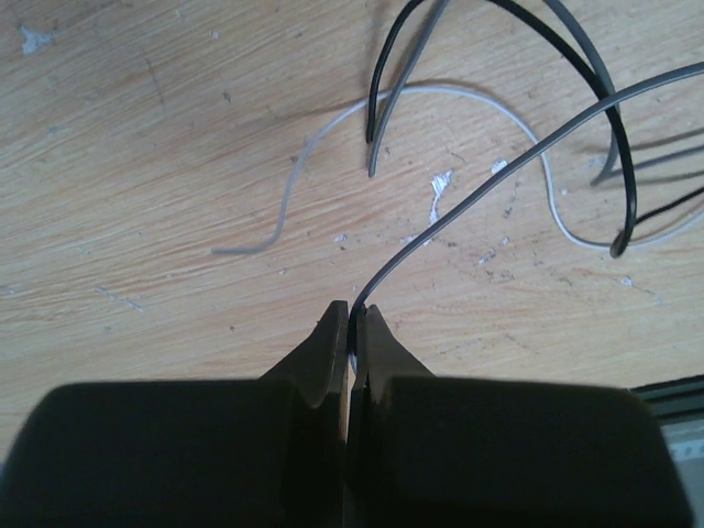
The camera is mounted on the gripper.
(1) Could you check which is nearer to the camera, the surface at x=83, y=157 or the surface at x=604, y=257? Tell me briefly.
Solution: The nearer one is the surface at x=83, y=157.
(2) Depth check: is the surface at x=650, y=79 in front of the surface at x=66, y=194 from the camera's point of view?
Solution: yes
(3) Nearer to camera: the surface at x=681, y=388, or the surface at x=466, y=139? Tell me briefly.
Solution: Closer: the surface at x=466, y=139
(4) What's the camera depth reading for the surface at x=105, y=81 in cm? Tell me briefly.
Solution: 15.0 centimeters from the camera.
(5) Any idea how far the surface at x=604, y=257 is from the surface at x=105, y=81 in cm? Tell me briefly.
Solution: Estimated: 22.8 centimeters.
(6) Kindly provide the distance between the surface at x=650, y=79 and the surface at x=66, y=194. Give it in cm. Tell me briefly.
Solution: Somewhere around 22.8 centimeters.
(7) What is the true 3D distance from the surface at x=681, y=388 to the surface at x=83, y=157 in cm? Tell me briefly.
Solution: Looks like 37.8 centimeters.
